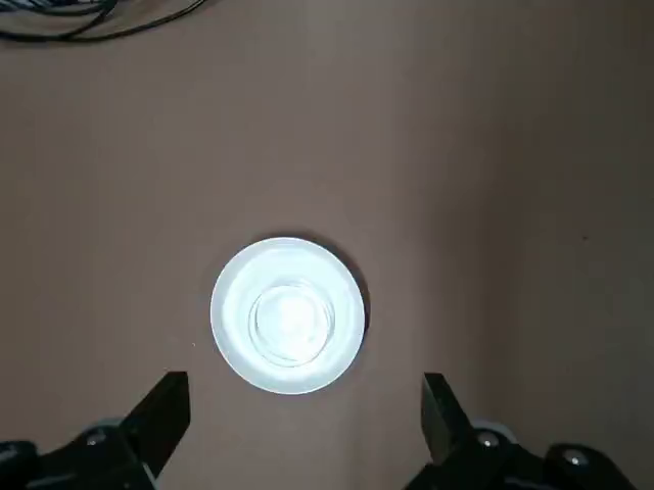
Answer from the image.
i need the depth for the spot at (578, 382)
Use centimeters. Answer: 43.0
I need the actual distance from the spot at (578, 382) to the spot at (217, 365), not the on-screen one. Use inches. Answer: 16.5
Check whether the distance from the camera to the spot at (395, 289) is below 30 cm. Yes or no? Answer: No.
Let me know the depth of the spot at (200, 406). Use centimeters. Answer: 50.1
